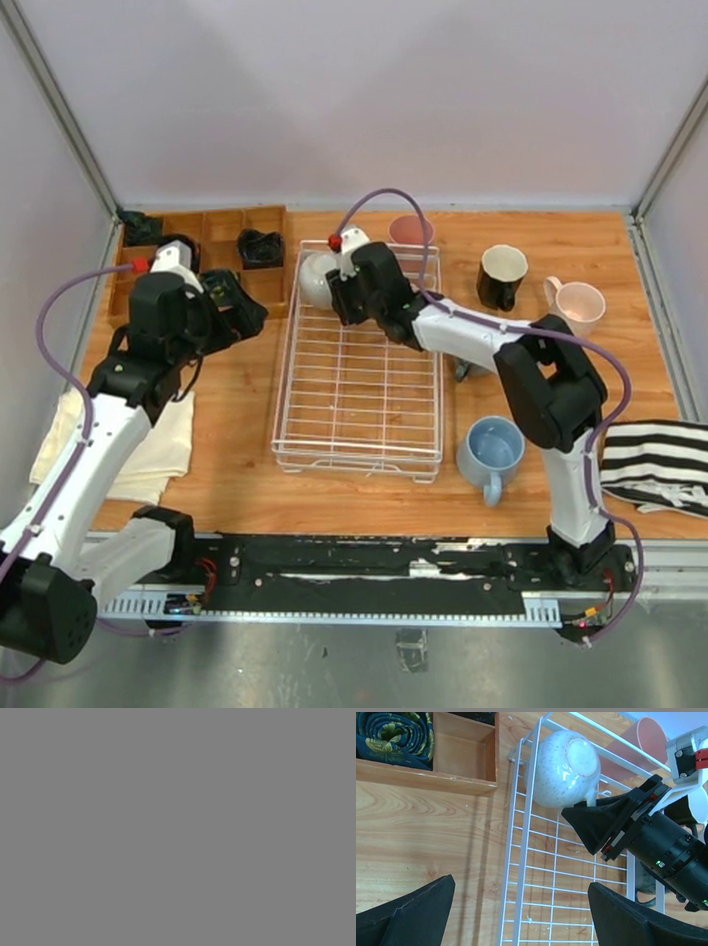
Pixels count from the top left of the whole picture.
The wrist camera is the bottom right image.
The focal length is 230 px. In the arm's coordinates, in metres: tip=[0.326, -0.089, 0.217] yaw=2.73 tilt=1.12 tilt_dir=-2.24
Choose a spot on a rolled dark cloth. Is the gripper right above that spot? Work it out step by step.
Rolled dark cloth: at (387, 733)
Where the gripper would land: (455, 891)
Error right in the image ≈ -0.103 m
Error up in the image ≈ 0.184 m
Image right, in the arm's axes = (cos(yaw), sin(yaw)) = (cos(2.73), sin(2.73)) = (-0.916, 0.400)
Image up, in the arm's axes = (-sin(yaw), cos(yaw)) = (-0.400, -0.916)
Move = error right · image right + error up · image up = -0.103 · (-0.916, 0.400) + 0.184 · (-0.400, -0.916) = (0.021, -0.210) m
Target = tip + move = (0.326, -0.089) + (0.021, -0.210) = (0.347, -0.299) m
Distance to move = √(0.021² + (-0.210)²) = 0.211 m
Lined up (within 0.02 m)? 0.211 ≥ 0.02, so no
